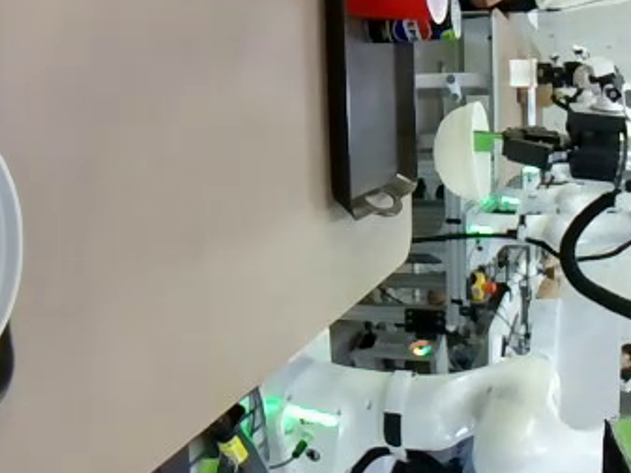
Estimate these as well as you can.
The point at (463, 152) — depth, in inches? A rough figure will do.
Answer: 31 inches.
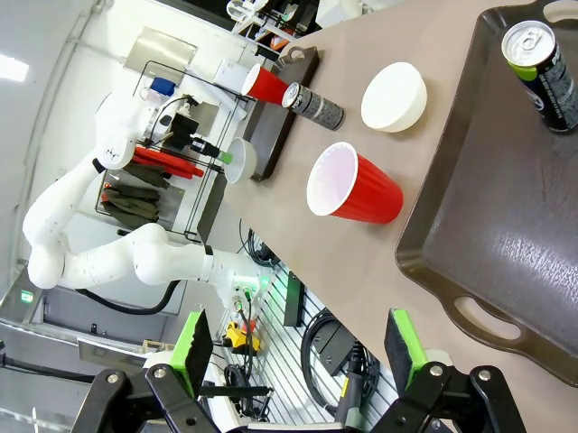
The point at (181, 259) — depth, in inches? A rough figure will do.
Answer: 36 inches.
